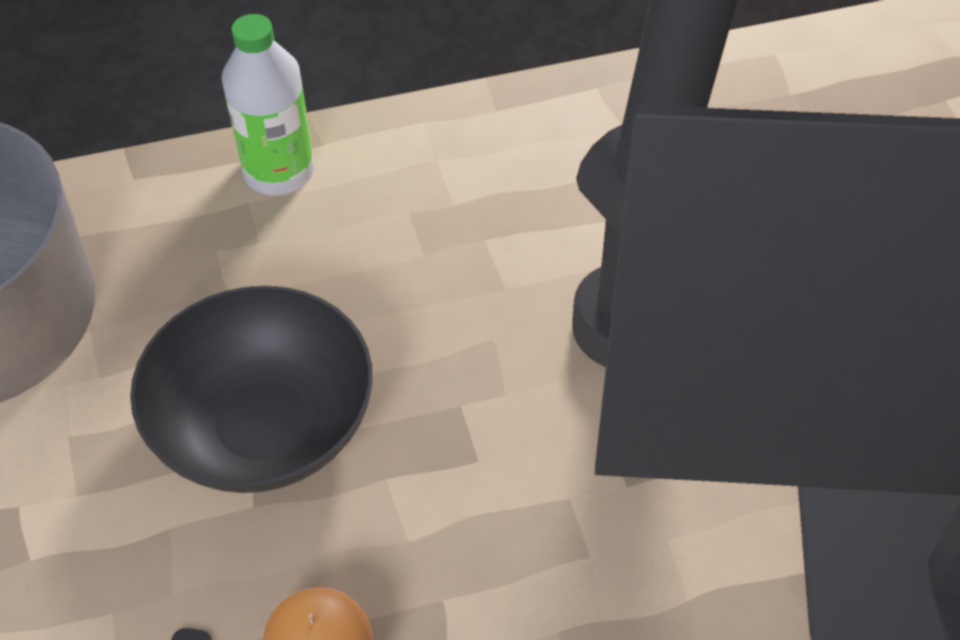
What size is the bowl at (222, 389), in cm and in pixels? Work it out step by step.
True size ≈ 17.0 cm
Opposite edges: (131, 389), (371, 389)
Size in the image = 371 − 131 = 240 px
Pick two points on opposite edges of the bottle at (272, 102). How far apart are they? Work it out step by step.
True size ≈ 5.9 cm
Opposite edges: (229, 111), (303, 97)
Size in the image = √((303 − 229)² + (111 − 97)²) = 75 px
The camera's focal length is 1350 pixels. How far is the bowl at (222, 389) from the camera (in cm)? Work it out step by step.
Distance from the camera = focal length × true size ÷ size in the image = 1350 × 17.0 ÷ 240 = 95.6 cm
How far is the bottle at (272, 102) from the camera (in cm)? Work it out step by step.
Distance from the camera = focal length × true size ÷ size in the image = 1350 × 5.9 ÷ 75 = 106.2 cm
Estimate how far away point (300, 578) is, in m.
0.928
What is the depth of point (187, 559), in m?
0.938
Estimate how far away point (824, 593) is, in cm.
90.7
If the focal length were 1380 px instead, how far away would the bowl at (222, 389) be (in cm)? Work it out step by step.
Distance from the camera = focal length × true size ÷ size in the image = 1380 × 17.0 ÷ 240 = 97.8 cm
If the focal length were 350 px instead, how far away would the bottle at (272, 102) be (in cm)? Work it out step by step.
Distance from the camera = focal length × true size ÷ size in the image = 350 × 5.9 ÷ 75 = 27.5 cm
